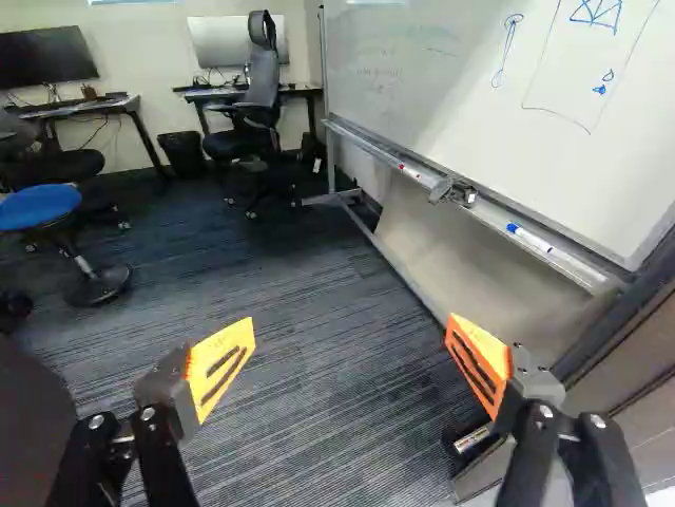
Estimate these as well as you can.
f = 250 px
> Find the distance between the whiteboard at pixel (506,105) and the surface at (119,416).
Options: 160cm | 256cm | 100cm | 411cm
160cm
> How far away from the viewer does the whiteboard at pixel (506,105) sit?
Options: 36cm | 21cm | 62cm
62cm
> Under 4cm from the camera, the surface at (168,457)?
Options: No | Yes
No
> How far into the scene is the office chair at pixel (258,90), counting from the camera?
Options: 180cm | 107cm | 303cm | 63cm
180cm
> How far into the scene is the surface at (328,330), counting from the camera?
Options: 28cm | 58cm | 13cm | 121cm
121cm
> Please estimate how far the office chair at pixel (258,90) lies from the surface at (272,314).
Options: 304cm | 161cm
161cm
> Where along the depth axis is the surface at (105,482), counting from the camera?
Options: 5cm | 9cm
9cm
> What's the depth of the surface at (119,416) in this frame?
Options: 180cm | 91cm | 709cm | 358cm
91cm
